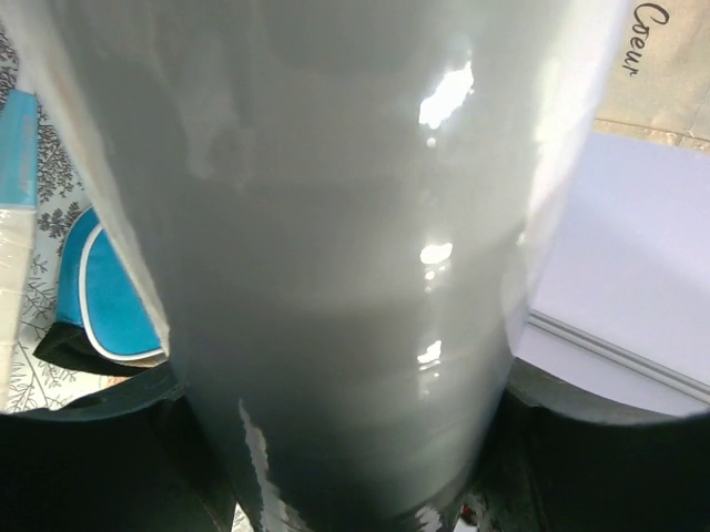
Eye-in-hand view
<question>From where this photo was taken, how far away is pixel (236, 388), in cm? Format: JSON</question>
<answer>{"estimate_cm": 6.7}</answer>
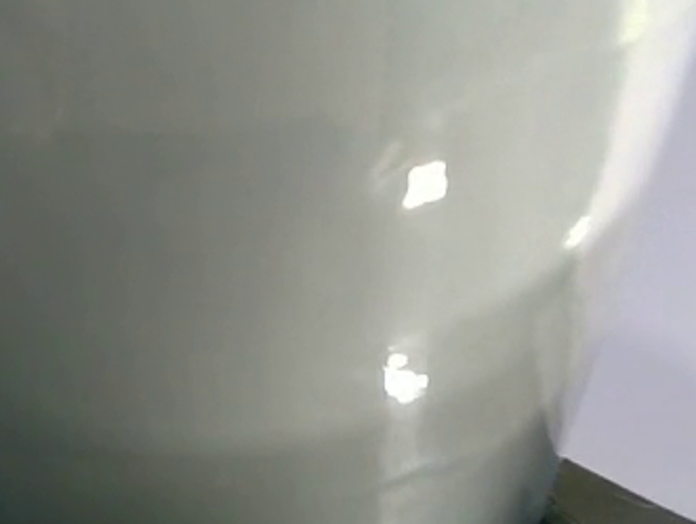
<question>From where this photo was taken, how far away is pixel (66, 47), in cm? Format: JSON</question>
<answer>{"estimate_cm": 4.4}</answer>
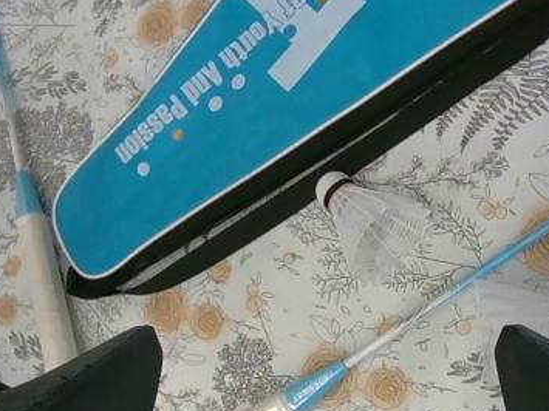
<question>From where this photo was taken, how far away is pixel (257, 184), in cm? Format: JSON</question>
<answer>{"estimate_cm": 43.9}</answer>
